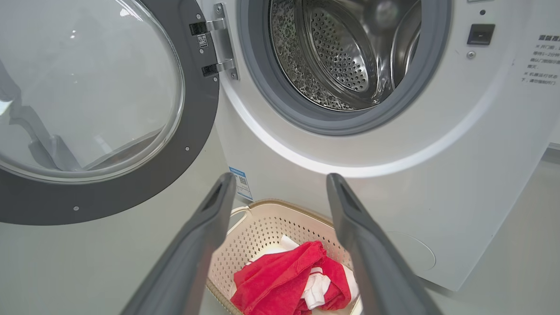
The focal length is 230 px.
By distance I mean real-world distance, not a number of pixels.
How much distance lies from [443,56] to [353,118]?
138 mm

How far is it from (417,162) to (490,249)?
1.290ft

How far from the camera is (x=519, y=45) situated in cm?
23.3

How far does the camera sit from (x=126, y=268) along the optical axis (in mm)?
548

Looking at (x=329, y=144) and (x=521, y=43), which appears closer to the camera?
(x=521, y=43)

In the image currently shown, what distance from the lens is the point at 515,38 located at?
236 mm

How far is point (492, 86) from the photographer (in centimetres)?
26.6

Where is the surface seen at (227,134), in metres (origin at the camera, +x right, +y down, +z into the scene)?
(-0.129, -0.054, 0.563)

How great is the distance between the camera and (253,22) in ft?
1.375

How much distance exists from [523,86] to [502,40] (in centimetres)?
5.3

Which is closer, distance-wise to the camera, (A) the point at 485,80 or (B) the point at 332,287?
(A) the point at 485,80

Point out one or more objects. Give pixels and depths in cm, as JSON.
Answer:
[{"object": "gasket", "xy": [269, 84], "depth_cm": 46.7}]

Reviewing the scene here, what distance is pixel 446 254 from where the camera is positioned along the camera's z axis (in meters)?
0.395

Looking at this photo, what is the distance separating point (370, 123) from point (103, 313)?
68.5 centimetres

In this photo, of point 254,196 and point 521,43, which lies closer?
point 521,43

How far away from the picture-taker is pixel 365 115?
1.216 feet

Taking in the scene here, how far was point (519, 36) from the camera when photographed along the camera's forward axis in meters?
0.231

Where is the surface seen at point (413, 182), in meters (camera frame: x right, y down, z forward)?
(0.205, 0.039, 0.361)
